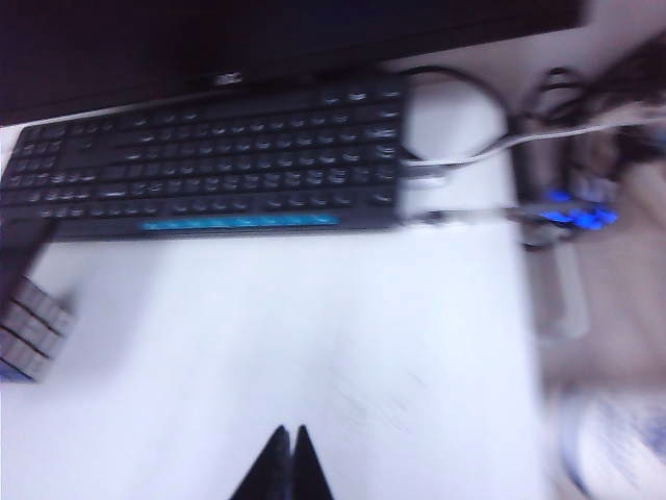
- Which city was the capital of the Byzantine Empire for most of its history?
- It was Constantinople, which is now called Istanbul.
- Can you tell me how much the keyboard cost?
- No, I can't tell its price just from looking at it.
- Range to the cube located at (26, 326) in mm? No need to be exact.
- 332 mm
- Depth to the spot at (284, 197), please. Measure in mm. No need to be exact.
- 383 mm
- Report the depth value at the point located at (585, 219). Measure in mm. No need to be exact.
- 373 mm
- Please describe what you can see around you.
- I'm looking down at a white surface with a dark keyboard across it and part of a dark screen at the top. Cables and a glowing blue light are on the right, and a dark object with a grid of squares is at the left edge. The tips of my gripper show at the bottom, and the picture is rather blurry.
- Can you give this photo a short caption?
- A black keyboard lies upside down to the camera on a bright white desk, near a tangle of cables.
